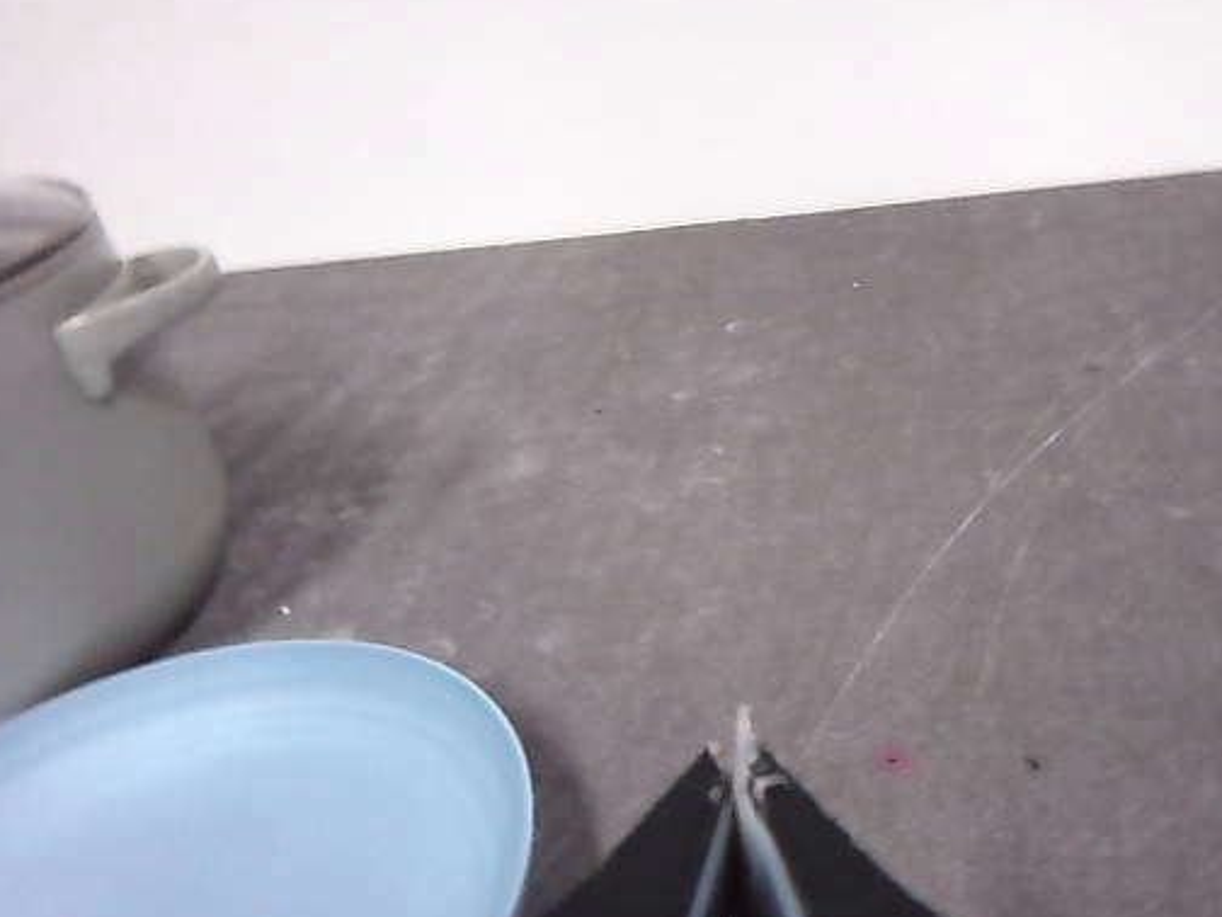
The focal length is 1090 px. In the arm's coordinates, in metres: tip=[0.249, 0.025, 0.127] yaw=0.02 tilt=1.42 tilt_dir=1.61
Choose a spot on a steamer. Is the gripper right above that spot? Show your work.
Steamer: pixel (52, 445)
Going straight down, the gripper lands: below the picture
Offset right in the picture ≈ -0.207 m
Offset up in the picture ≈ 0.199 m
Picture right, in the arm's axes = (cos(yaw), sin(yaw)) = (cos(0.02), sin(0.02)) = (1.000, 0.020)
Picture up, in the arm's axes = (-sin(yaw), cos(yaw)) = (-0.020, 1.000)
Move = offset right * picture right + offset up * picture up = -0.207 * (1.000, 0.020) + 0.199 * (-0.020, 1.000) = (-0.211, 0.195) m
Target = tip + move = (0.249, 0.025) + (-0.211, 0.195) = (0.038, 0.220) m
Distance to move = sqrt((-0.211)^2 + 0.195^2) = 0.287 m
Lined up (within 0.02 m)? 0.287 >= 0.02, so no
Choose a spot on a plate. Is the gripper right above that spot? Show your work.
Plate: pixel (207, 857)
Going straight down, the gripper lands: below the picture
Offset right in the picture ≈ -0.156 m
Offset up in the picture ≈ 0.114 m
Picture right, in the arm's axes = (cos(yaw), sin(yaw)) = (cos(0.02), sin(0.02)) = (1.000, 0.020)
Picture up, in the arm's axes = (-sin(yaw), cos(yaw)) = (-0.020, 1.000)
Move = offset right * picture right + offset up * picture up = -0.156 * (1.000, 0.020) + 0.114 * (-0.020, 1.000) = (-0.158, 0.111) m
Target = tip + move = (0.249, 0.025) + (-0.158, 0.111) = (0.091, 0.136) m
Distance to move = sqrt((-0.158)^2 + 0.111^2) = 0.193 m
Lined up (within 0.02 m)? 0.193 >= 0.02, so no
